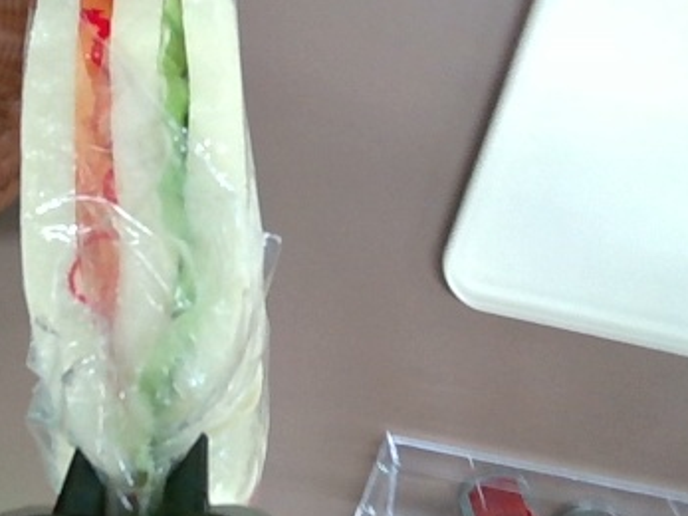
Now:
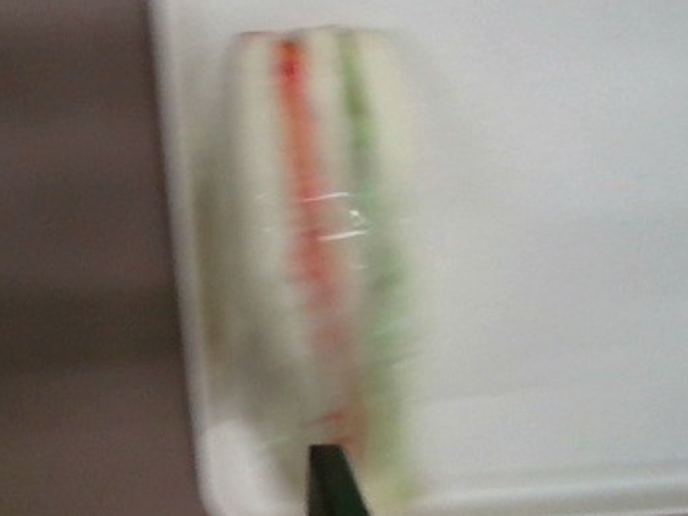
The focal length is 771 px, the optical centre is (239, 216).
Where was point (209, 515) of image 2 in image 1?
[432, 281]
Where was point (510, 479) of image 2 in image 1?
[619, 311]
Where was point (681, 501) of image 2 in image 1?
out of view
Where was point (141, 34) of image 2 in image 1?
out of view
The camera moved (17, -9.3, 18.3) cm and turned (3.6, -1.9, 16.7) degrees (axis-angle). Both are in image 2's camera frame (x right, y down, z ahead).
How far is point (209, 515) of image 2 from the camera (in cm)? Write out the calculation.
In image 1: (432, 281)
Lens distortion: small
Corrected for the turn = (432, 281) rotated by (-3.6, 1.9, -16.7) degrees = (478, 267)
Shift in x = 478 - 209 = 269 px
Pixels from centre = 478 - 239 = 239 px
Depth = (focal length * move right - pixels from centre * move ahead) / shift = (771 * 17 - 239 * 18.3) / 269 = (13107 - 4373.7) / 269 = 8733.3 / 269 = 32.5 cm
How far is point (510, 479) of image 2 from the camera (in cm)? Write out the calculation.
In image 1: (619, 311)
Lens distortion: small
Corrected for the turn = (619, 311) rotated by (-3.6, 1.9, -16.7) degrees = (672, 242)
Shift in y = 242 - 479 = -237 px
Pixels from centre = 242 - 216 = 26 px
Depth = (focal length * move down - pixels from centre * move ahead) / shift = (771 * (-9.3) - 26 * 18.3) / (-237) = (-7170.3 - 475.8) / (-237) = -7646.1 / (-237) = 32.3 cm
